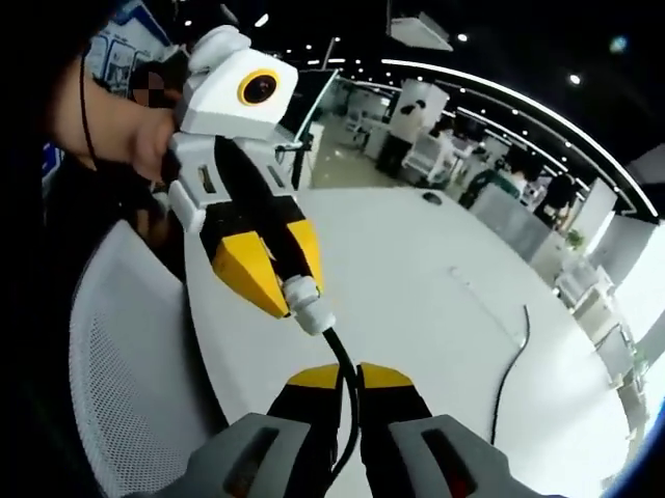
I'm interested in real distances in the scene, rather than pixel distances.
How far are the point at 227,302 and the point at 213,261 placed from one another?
0.255m

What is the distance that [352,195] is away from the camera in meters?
0.726

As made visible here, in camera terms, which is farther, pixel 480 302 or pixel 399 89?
pixel 399 89

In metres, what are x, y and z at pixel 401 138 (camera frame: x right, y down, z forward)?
(0.896, -1.800, 2.883)

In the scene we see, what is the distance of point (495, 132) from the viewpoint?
152.16 inches

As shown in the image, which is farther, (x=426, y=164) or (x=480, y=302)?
(x=426, y=164)

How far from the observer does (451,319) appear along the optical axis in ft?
1.360

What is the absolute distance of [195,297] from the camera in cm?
30.5

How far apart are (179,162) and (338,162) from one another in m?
3.536

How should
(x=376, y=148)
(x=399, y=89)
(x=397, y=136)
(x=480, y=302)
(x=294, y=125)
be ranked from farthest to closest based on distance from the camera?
(x=399, y=89) → (x=376, y=148) → (x=397, y=136) → (x=294, y=125) → (x=480, y=302)

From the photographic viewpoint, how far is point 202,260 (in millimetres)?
362

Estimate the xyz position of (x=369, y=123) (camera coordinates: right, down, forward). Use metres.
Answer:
(0.553, -2.714, 3.843)

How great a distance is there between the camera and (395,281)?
45.8cm

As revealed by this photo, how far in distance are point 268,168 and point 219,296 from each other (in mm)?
263

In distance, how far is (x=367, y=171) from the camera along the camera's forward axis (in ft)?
10.812

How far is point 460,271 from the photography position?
0.563 metres

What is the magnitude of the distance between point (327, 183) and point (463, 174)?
3.588 meters
